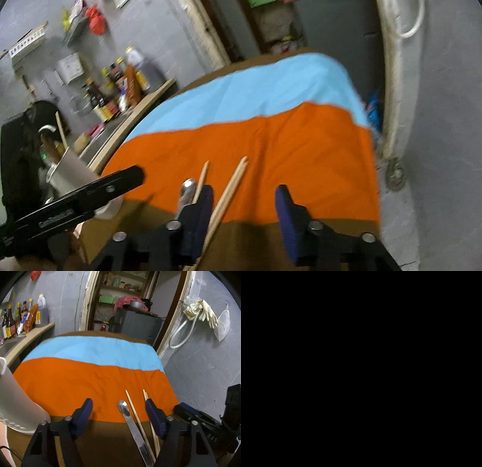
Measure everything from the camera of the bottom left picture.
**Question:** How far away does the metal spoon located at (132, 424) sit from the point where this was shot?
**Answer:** About 6.2 inches from the camera.

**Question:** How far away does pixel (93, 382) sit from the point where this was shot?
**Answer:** About 8.1 inches from the camera.

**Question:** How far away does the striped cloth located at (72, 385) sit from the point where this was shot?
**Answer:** About 7.3 inches from the camera.

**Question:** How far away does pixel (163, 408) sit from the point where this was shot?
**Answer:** About 8.2 inches from the camera.

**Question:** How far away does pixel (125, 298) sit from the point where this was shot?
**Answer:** About 45.4 inches from the camera.

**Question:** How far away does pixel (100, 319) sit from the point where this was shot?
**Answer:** About 62.8 inches from the camera.

